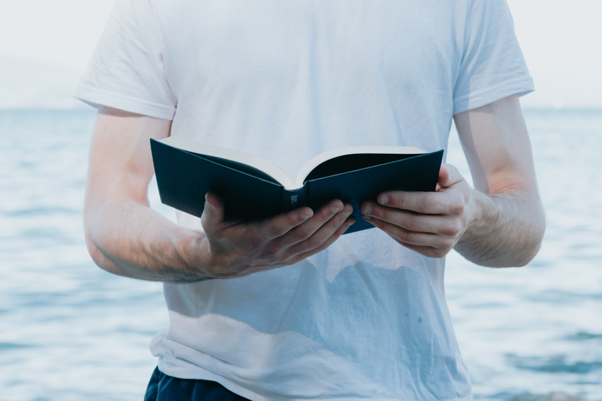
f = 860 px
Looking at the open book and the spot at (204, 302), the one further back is the spot at (204, 302).
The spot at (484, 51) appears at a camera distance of 1030 mm.
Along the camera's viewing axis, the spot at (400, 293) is 990 mm out.
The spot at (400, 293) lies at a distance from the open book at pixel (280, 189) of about 300 mm.
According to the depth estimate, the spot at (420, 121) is 1004 mm from the camera.
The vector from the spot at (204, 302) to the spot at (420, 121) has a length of 330 mm.
